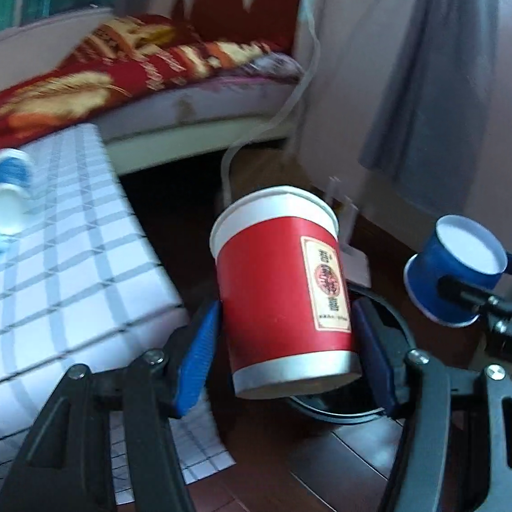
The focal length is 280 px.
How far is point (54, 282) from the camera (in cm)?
14.6
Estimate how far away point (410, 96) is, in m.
0.532
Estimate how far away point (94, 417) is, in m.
0.050
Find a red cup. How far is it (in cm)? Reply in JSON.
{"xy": [284, 304], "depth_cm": 9.7}
